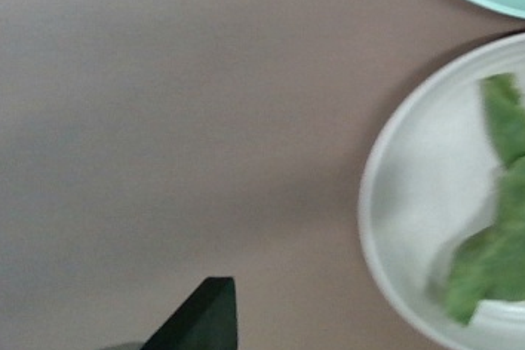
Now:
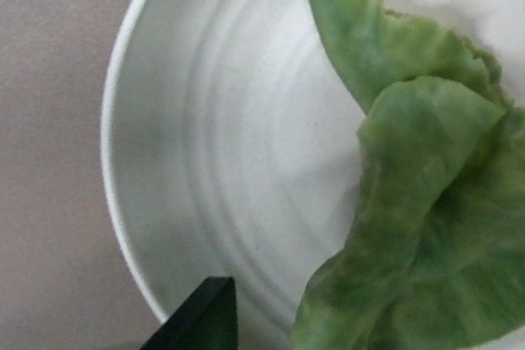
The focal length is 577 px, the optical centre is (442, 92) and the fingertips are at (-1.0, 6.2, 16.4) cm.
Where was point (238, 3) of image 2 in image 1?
[442, 100]
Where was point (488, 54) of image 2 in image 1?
out of view
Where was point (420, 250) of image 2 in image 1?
[524, 244]
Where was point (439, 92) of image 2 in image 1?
out of view
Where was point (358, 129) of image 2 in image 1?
[502, 176]
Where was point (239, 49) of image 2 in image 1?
[437, 122]
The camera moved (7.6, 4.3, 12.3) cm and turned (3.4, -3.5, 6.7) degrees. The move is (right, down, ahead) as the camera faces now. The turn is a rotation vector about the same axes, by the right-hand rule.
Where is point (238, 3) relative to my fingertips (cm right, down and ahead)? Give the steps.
In image 1: (442, 100)
Lens distortion: small
With the camera's turn undone = (442, 100) rotated by (-3.4, 3.5, -6.7) degrees = (480, 132)
Disparity in x = 480 - 238 = 242 px
Pixels from centre = 480 - 442 = 38 px
Depth = (focal length × move right - pixels from centre × move ahead) / disparity = (577 × 7.6 - 38 × 12.3) / 242 = (4385.2 - 467.4) / 242 = 3917.8 / 242 = 16.2 cm
Right of the camera = (x - centre x) × depth / focal length = (238 - 442) × 16.2 / 577 = -5.7 cm
Down from the camera = (y - centre y) × depth / focal length = (3 - 92) × 16.2 / 577 = -2.5 cm
From the fingertips = (right, down, depth) - fingertips = (-5.7, -2.5, 16.2) - (-1.0, 6.2, 16.4) = (-4.7, -8.7, -0.2) cm
Between the fingers? no
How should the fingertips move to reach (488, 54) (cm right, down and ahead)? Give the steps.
In image 1: out of view, so can't triangulate
Depth by eye ≈ 16.5 cm
Right of the camera = (x - centre x) × depth / focal length = (488 - 442) × 16.5 / 577 = 1.3 cm
Down from the camera = (y - centre y) × depth / focal length = (54 - 92) × 16.5 / 577 = -1.1 cm
From the fingertips = (right, down, depth) - fingertips = (1.3, -1.1, 16.5) - (-1.0, 6.2, 16.4) = (2.3, -7.3, 0.1) cm
Between the fingers? no
